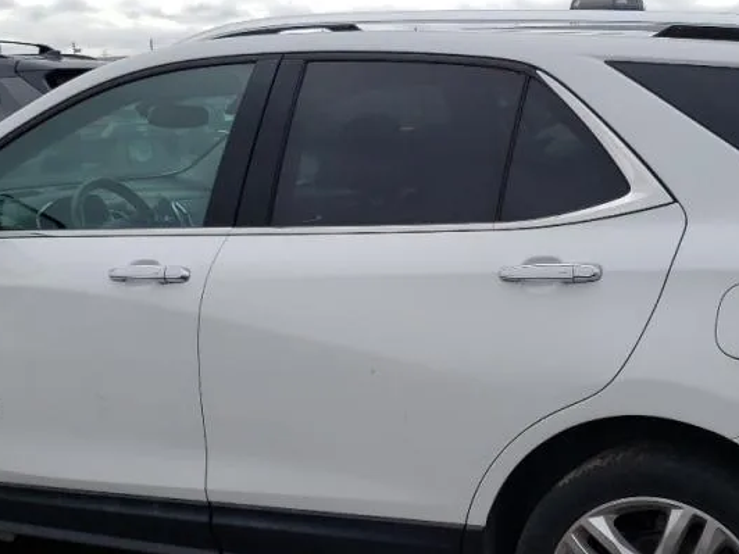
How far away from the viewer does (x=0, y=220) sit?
4.42 meters

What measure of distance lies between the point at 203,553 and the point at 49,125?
139cm

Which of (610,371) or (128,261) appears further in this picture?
(128,261)

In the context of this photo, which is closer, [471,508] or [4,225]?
[471,508]

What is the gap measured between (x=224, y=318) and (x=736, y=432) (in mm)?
1413

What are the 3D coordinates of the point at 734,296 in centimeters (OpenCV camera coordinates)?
(84, 4, 324)

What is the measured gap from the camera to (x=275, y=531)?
387 cm

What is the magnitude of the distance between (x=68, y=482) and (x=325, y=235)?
1.11 meters

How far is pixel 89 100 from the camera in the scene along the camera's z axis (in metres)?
4.39

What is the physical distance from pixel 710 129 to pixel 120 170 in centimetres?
185

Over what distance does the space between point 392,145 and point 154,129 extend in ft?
2.84

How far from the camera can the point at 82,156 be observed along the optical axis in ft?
14.6

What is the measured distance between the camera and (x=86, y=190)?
173 inches

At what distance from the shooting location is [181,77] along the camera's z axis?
14.1 feet

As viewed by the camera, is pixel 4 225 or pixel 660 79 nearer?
pixel 660 79

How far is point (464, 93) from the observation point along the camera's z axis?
3.79 metres

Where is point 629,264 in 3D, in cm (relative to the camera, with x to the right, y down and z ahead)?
(62, -3, 338)

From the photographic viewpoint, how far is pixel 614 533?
339 centimetres

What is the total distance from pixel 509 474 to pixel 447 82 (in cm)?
106

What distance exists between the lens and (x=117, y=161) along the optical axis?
441 centimetres

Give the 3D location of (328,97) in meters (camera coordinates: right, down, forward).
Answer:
(-0.11, -0.49, 4.00)
